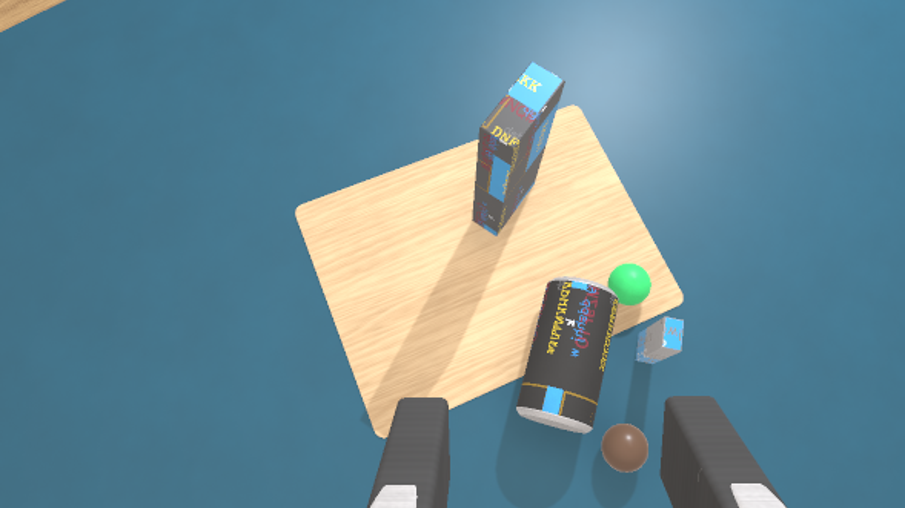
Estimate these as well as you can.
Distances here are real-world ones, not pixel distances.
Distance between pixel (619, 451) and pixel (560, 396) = 7.4 cm
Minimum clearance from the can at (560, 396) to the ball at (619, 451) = 1.6 cm
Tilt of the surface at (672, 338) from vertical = 89 deg
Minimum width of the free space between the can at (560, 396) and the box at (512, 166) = 7.0 cm
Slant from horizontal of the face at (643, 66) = 0 deg
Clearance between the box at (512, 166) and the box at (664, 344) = 16.4 cm
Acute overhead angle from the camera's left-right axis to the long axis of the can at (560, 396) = 74 deg
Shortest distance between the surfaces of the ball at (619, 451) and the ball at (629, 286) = 10.6 cm
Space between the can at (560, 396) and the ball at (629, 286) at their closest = 0.6 cm
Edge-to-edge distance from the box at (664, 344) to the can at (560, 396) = 3.2 cm
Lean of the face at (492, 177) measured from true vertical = 0 deg
